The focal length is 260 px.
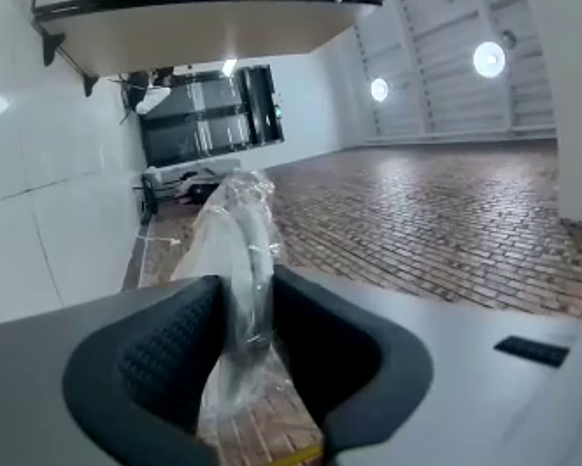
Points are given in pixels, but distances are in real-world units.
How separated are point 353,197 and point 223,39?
2.050 meters

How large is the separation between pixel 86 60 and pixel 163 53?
456 millimetres

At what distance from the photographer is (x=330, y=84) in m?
5.703

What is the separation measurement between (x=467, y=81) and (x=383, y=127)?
96.09 inches

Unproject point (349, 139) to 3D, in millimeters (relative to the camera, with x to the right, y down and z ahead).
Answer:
(1527, -2257, 6336)

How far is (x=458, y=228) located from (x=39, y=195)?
7.248 feet

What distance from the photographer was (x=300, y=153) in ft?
19.326

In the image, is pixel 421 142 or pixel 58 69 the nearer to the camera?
pixel 58 69

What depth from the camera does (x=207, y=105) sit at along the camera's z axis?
4799 millimetres

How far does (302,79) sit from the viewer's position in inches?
211.62

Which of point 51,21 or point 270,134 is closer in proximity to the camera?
point 51,21

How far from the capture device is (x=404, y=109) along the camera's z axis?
17.876 feet

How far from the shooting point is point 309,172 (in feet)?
14.591

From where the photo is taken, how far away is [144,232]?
2.561 meters

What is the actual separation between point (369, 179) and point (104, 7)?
3229mm

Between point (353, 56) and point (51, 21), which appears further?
point (353, 56)

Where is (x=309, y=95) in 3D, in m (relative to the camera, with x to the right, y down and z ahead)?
(0.518, -3.123, 5.568)

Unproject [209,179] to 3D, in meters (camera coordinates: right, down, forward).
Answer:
(-1.020, -0.642, 3.182)

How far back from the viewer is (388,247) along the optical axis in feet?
5.622

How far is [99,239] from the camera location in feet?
4.157

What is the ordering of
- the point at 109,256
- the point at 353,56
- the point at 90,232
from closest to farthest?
the point at 90,232 < the point at 109,256 < the point at 353,56

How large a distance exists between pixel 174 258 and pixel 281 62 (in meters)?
5.088

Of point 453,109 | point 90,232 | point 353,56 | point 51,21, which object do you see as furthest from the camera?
point 353,56
